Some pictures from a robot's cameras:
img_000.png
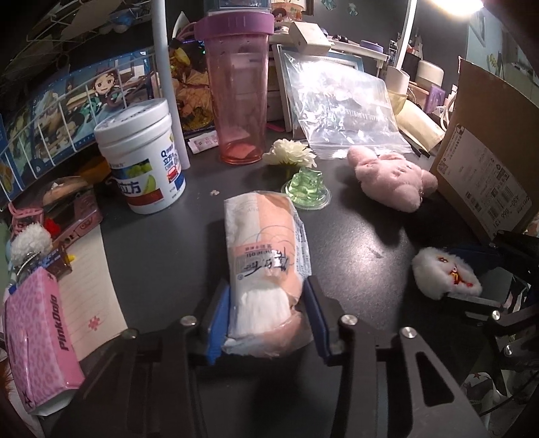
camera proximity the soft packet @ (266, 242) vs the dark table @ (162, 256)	the soft packet
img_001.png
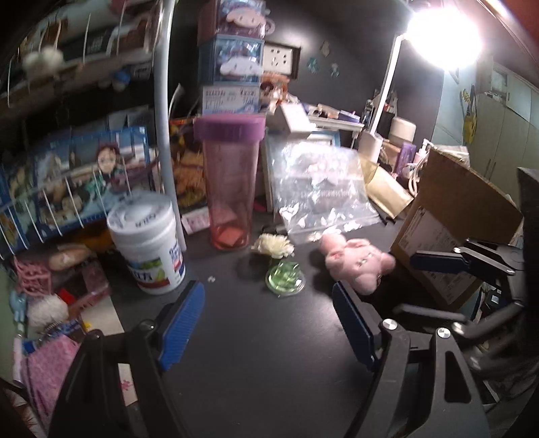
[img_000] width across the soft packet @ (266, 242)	5 centimeters
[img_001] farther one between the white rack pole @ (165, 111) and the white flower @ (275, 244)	the white flower
